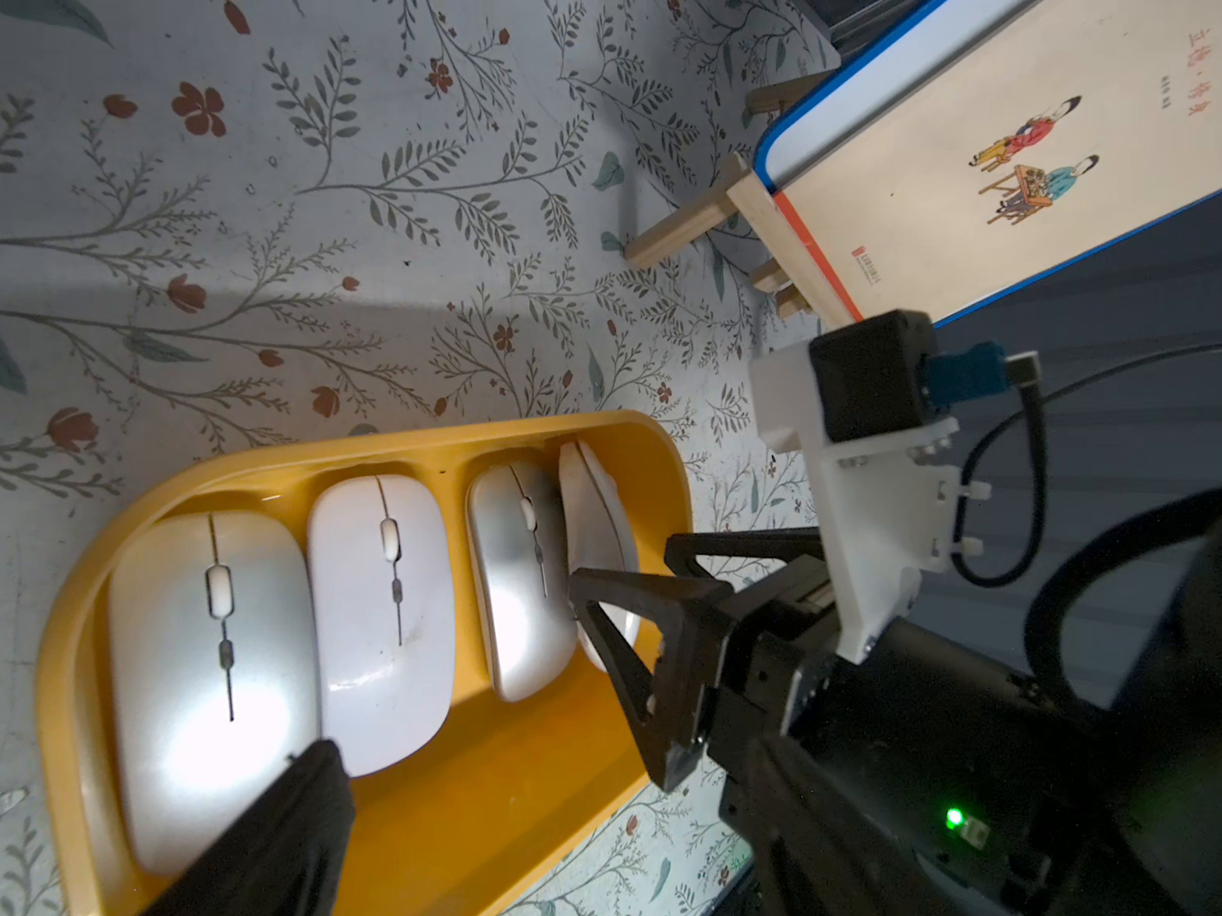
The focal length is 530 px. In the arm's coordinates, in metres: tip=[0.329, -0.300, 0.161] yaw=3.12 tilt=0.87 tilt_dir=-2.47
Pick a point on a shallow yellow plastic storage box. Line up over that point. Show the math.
Shallow yellow plastic storage box: pixel (473, 813)
Going straight down, the gripper lands at: (317, 635)
Gap right in the image ≈ 0.067 m
Gap up in the image ≈ -0.083 m
Image right, in the arm's axes = (cos(yaw), sin(yaw)) = (cos(3.12), sin(3.12)) = (-1.000, 0.022)
Image up, in the arm's axes = (-sin(yaw), cos(yaw)) = (-0.022, -1.000)
Move = gap right × image right + gap up × image up = 0.067 × (-1.000, 0.022) + (-0.083) × (-0.022, -1.000) = (-0.065, 0.084) m
New position = tip + move = (0.329, -0.300) + (-0.065, 0.084) = (0.264, -0.216) m
Length of the move = √((-0.065)² + 0.084²) = 0.106 m
Lined up already (within 0.02 m)? 0.106 ≥ 0.02, so no
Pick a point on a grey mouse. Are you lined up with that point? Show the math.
Grey mouse: pixel (515, 508)
Going straight down, the gripper lands at: (317, 635)
Gap right in the image ≈ 0.090 m
Gap up in the image ≈ 0.038 m
Image right, in the arm's axes = (cos(yaw), sin(yaw)) = (cos(3.12), sin(3.12)) = (-1.000, 0.022)
Image up, in the arm's axes = (-sin(yaw), cos(yaw)) = (-0.022, -1.000)
Move = gap right × image right + gap up × image up = 0.090 × (-1.000, 0.022) + 0.038 × (-0.022, -1.000) = (-0.091, -0.036) m
New position = tip + move = (0.329, -0.300) + (-0.091, -0.036) = (0.238, -0.336) m
Length of the move = √((-0.091)² + (-0.036)²) = 0.098 m
Lined up (within 0.02 m)? 0.098 ≥ 0.02, so no
